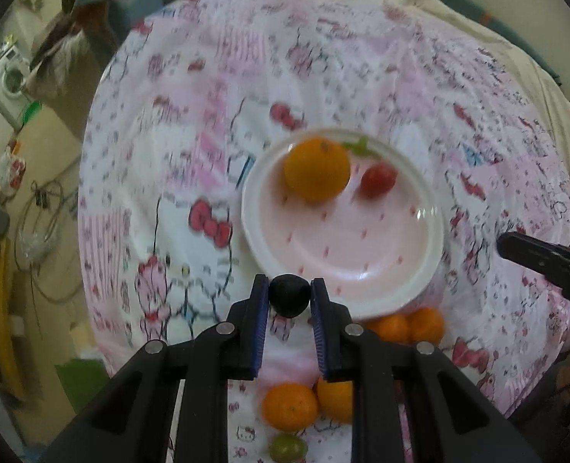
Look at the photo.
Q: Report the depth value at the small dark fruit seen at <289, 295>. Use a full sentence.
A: From the lens, the small dark fruit seen at <289, 295> is about 115 mm away.
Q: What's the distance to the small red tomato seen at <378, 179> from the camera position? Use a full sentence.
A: The small red tomato seen at <378, 179> has a depth from the camera of 224 mm.
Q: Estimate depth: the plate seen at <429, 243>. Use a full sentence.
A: Along the camera's viewing axis, the plate seen at <429, 243> is 206 mm out.
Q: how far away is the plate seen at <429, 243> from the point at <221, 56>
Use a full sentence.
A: distance from the point at <221, 56> to the plate seen at <429, 243> is roughly 370 mm
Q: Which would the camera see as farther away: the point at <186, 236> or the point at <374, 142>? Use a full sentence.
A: Of the two, the point at <186, 236> and the point at <374, 142>, the farther is the point at <374, 142>.
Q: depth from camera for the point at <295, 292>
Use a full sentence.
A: Looking through the camera, the point at <295, 292> is about 115 mm away.
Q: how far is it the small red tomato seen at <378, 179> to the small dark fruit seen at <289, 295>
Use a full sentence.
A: The segment joining the small red tomato seen at <378, 179> and the small dark fruit seen at <289, 295> has a length of 167 mm.
